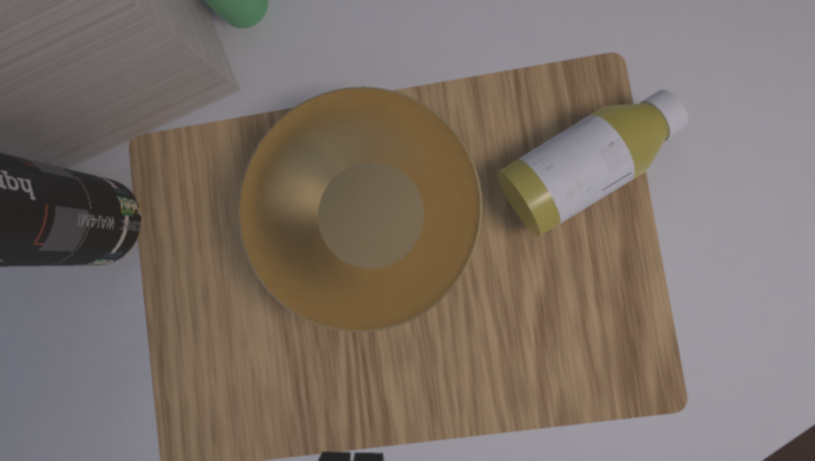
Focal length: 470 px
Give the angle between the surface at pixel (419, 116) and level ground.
62 degrees
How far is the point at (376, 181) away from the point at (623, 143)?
16cm
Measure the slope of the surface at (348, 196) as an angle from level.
0 degrees
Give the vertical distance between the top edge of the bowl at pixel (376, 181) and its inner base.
5cm
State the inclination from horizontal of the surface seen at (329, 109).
61 degrees
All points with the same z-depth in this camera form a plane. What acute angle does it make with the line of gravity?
84 degrees
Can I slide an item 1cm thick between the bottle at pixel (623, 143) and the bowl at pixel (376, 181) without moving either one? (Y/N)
Y
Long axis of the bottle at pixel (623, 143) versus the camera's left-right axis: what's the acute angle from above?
31 degrees
